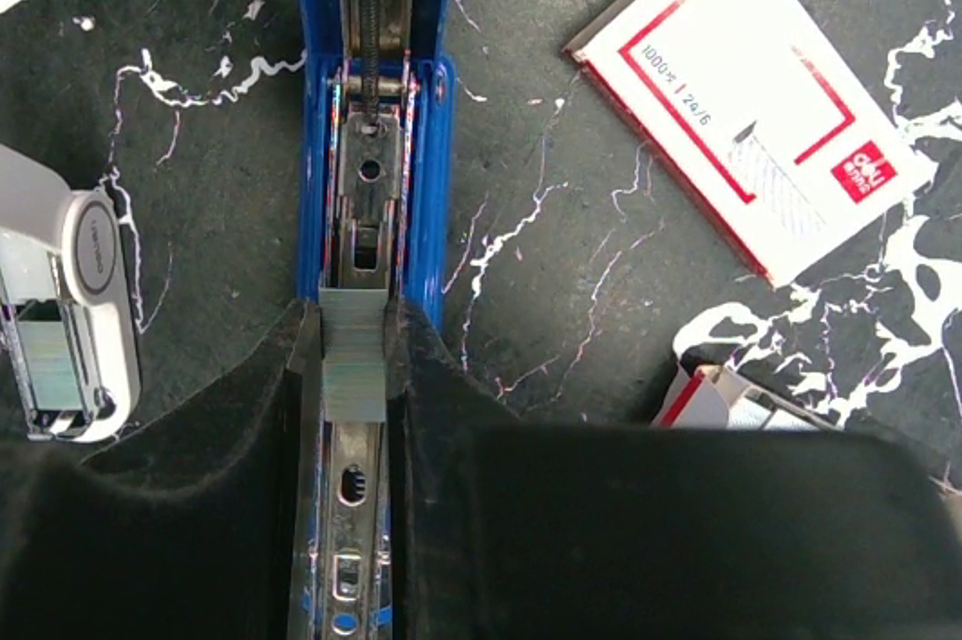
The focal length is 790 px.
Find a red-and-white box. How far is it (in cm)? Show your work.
Location: (720, 67)
Edge pixels: (678, 170), (827, 41)
Span in the image = √((827 − 678)² + (170 − 41)²) = 197 px
True span ≈ 3.7 cm
Depth = focal length × true span ÷ span in the image = 790 × 3.7 ÷ 197 = 14.8 cm
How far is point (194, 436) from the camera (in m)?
0.081
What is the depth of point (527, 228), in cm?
18.2
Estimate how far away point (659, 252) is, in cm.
18.2
